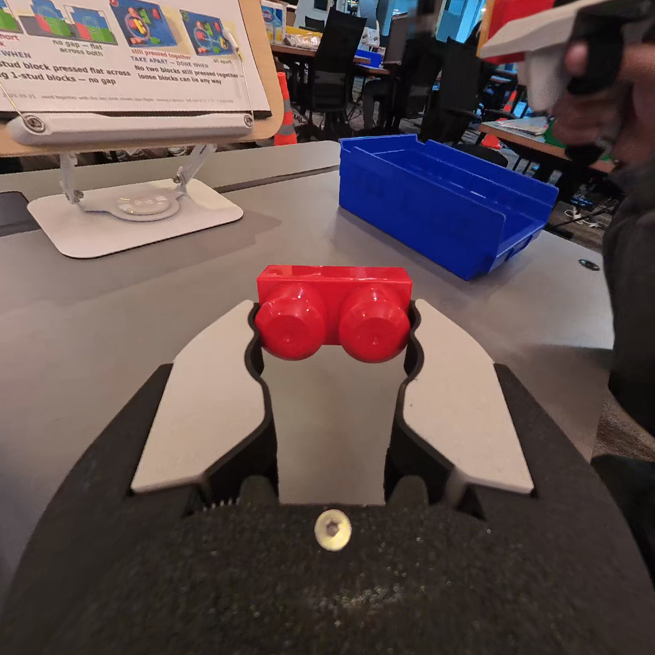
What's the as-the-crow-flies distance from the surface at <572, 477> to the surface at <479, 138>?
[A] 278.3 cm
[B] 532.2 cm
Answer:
[A]
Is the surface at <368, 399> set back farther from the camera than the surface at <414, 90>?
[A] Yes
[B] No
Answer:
[B]
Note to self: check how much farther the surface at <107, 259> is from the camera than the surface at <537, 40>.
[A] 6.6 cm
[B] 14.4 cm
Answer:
[B]
